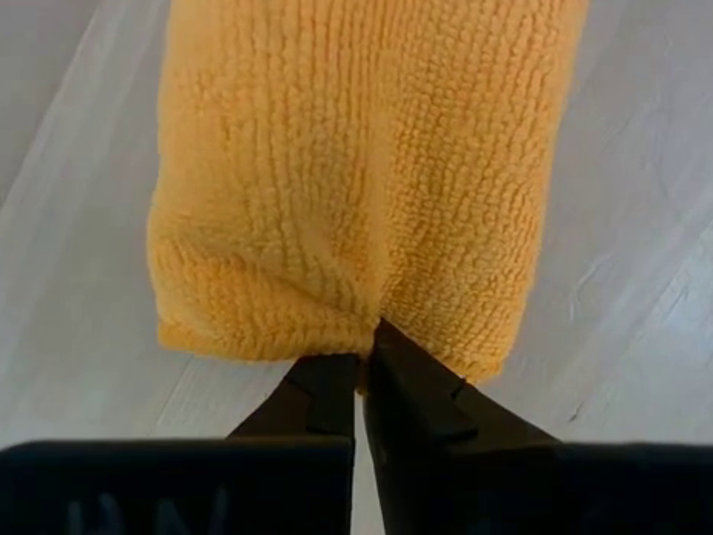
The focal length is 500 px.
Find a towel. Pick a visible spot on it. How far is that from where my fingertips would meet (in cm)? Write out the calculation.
Where the fingertips would meet: at (356, 350), depth ~ 11.0 cm
Towel: at (361, 96), depth ~ 9.0 cm
Forward = object depth - fingertip depth = 9.0 - 11.0 = -2.0 cm
Right of the fingertips ~ -0.1 cm
Down from the fingertips ~ -4.9 cm
Distance = sqrt(forward**2 + right**2 + down**2) = sqrt((-2.0)**2 + (-0.1)**2 + (-4.9)**2) = 5.3 cm
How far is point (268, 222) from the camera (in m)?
0.090
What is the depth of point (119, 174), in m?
0.091
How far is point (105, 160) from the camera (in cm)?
9.0
